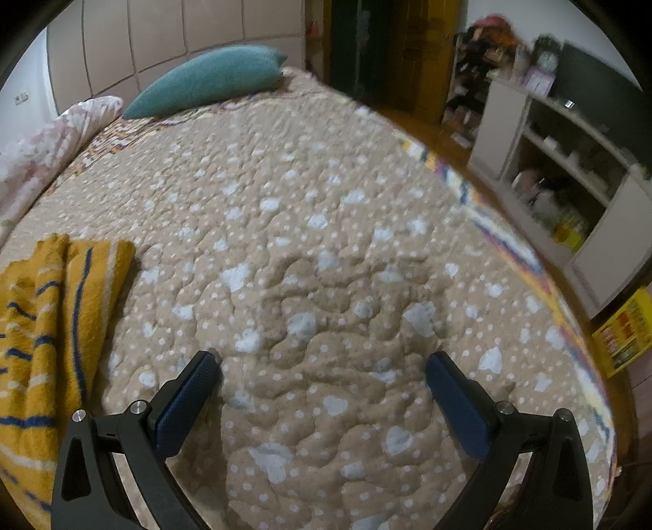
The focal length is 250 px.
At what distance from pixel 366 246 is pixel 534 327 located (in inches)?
4.46

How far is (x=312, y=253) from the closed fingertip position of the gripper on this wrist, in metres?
0.052

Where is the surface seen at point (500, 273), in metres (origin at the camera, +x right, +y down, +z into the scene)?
(0.109, -0.004, 0.127)

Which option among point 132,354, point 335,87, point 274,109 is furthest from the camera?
point 335,87

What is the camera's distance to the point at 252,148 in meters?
0.229

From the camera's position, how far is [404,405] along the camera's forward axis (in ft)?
0.292

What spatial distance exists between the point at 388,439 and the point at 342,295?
0.068 meters

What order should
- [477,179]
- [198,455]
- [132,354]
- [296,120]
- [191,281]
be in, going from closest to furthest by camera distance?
[198,455], [132,354], [191,281], [296,120], [477,179]

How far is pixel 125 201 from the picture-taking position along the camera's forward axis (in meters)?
0.191

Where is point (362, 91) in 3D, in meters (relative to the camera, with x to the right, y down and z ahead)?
(0.465, -2.239, 2.326)

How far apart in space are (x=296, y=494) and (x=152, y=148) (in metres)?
0.430

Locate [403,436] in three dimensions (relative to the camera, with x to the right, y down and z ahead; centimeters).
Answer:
(3.2, 6.2, 8.2)

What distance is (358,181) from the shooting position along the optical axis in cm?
18.0

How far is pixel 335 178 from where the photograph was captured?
183mm

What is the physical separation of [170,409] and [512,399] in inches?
5.64

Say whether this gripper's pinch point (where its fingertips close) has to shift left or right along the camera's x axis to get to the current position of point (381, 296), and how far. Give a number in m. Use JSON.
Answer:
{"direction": "right", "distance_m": 0.027}

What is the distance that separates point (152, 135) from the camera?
32.9cm

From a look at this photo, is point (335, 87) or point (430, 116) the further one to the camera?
point (335, 87)

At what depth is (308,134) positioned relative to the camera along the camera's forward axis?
9.64 inches

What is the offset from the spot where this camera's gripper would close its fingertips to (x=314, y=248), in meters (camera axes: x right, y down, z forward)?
(-0.005, -0.054, 0.008)

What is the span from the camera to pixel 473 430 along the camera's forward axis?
60 millimetres

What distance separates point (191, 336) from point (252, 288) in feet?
0.130

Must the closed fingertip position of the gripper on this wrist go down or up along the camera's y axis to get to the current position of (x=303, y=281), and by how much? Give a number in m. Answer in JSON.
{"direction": "up", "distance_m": 0.036}

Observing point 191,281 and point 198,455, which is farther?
point 191,281

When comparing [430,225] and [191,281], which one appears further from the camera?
[430,225]

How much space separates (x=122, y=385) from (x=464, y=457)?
0.541ft

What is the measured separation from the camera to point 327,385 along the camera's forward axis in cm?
9.5
